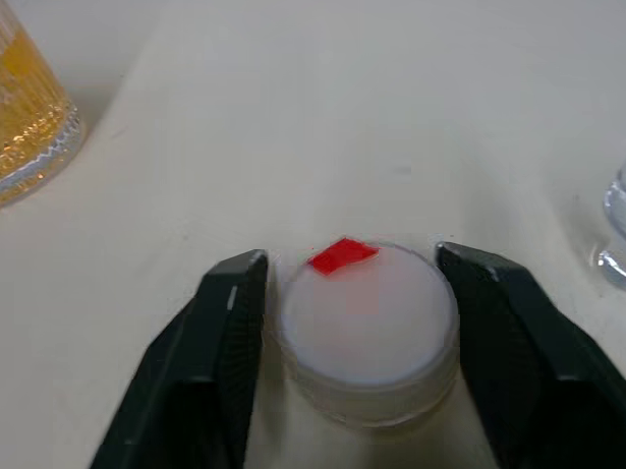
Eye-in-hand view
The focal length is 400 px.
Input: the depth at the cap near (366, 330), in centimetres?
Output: around 8.1 cm
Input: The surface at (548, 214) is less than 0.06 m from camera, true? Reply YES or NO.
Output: NO
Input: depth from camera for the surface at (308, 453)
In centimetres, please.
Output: around 7.9 cm
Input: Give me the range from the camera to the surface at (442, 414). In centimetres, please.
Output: around 7.9 cm
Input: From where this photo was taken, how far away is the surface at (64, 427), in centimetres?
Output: around 8.7 cm
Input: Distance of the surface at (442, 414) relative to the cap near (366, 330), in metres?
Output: around 0.022 m
